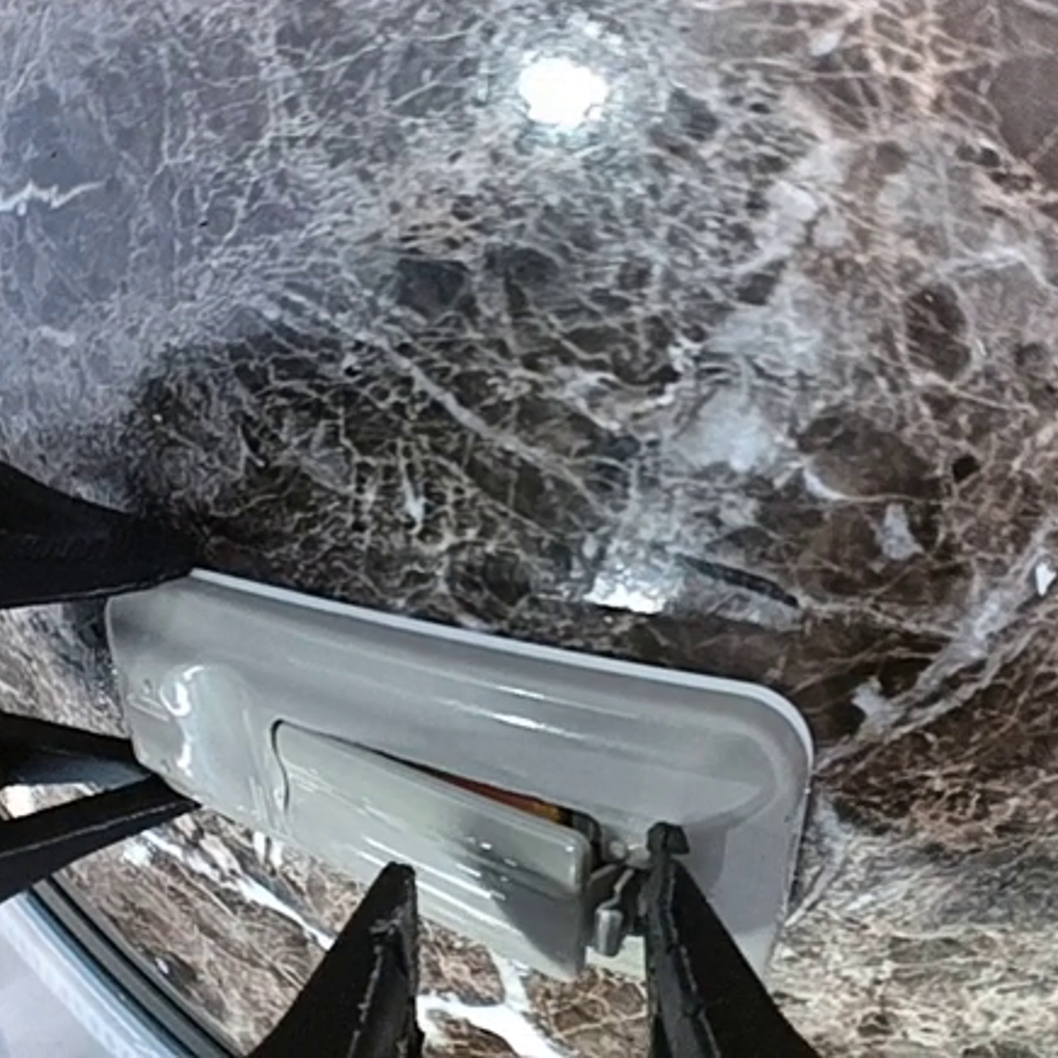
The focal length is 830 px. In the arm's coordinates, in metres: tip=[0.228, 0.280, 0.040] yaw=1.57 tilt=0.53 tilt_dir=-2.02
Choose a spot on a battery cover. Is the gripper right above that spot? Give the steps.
Battery cover: at (430, 828)
Spot straight below the gripper: (544, 881)
Error right in the image ≈ -0.018 m
Error up in the image ≈ 0.002 m
Image right, in the arm's axes = (cos(yaw), sin(yaw)) = (cos(1.57), sin(1.57)) = (0.001, 1.000)
Image up, in the arm's axes = (-sin(yaw), cos(yaw)) = (-1.000, 0.001)
Move = error right × image right + error up × image up = -0.018 × (0.001, 1.000) + 0.002 × (-1.000, 0.001) = (-0.002, -0.018) m
Target = tip + move = (0.228, 0.280) + (-0.002, -0.018) = (0.226, 0.262) m
Length of the move = √((-0.002)² + (-0.018)²) = 0.018 m
Lined up (within 0.02 m)? 0.018 < 0.02, so yes
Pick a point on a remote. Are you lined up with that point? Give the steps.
Remote: at (503, 707)
Spot straight below the gripper: (544, 881)
Error right in the image ≈ -0.010 m
Error up in the image ≈ 0.020 m
Image right, in the arm's axes = (cos(yaw), sin(yaw)) = (cos(1.57), sin(1.57)) = (0.001, 1.000)
Image up, in the arm's axes = (-sin(yaw), cos(yaw)) = (-1.000, 0.001)
Move = error right × image right + error up × image up = -0.010 × (0.001, 1.000) + 0.020 × (-1.000, 0.001) = (-0.020, -0.010) m
Target = tip + move = (0.228, 0.280) + (-0.020, -0.010) = (0.208, 0.270) m
Length of the move = √((-0.020)² + (-0.010)²) = 0.022 m
Lined up (within 0.02 m)? 0.022 ≥ 0.02, so no
